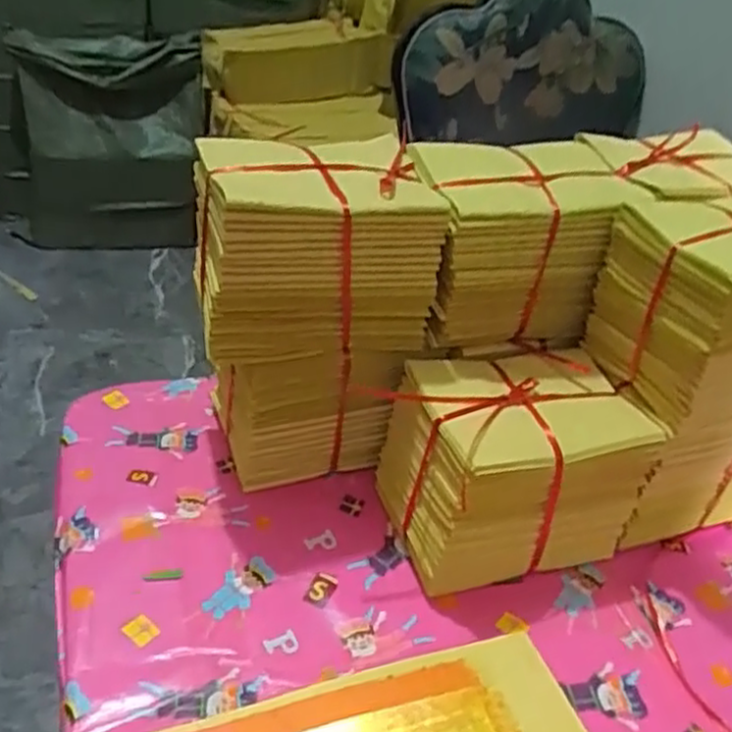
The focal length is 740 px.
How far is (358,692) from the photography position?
40.3 cm

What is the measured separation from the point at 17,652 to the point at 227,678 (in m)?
0.96

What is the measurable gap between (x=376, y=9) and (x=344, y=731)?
6.609 feet

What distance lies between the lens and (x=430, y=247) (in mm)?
517

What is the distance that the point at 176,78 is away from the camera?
209.4 cm

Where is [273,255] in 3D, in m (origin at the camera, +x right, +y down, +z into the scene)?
(-0.061, -0.073, 0.485)

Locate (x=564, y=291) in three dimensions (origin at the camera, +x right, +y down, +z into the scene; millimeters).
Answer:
(156, -58, 579)

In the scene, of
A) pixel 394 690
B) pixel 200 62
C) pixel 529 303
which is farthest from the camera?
pixel 200 62

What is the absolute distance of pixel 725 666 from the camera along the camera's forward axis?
0.52 m

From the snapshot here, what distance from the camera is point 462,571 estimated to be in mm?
534

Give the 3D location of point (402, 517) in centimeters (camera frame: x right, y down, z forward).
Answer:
(2.8, 11.7, 56.6)

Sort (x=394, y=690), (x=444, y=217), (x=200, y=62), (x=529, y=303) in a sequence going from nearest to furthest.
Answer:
(x=394, y=690) < (x=444, y=217) < (x=529, y=303) < (x=200, y=62)

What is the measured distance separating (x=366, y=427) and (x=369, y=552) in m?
0.10

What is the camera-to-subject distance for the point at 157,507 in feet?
1.90

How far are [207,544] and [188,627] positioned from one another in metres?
0.07

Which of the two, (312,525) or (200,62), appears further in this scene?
(200,62)

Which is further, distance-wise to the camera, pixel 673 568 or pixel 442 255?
pixel 673 568

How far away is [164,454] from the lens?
0.62 m

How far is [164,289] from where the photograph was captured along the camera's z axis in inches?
87.37

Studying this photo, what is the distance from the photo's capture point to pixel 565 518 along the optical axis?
54.6 cm

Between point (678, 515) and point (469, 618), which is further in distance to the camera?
point (678, 515)

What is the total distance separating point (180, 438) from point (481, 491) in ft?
0.93

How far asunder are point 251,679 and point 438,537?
15.5 cm
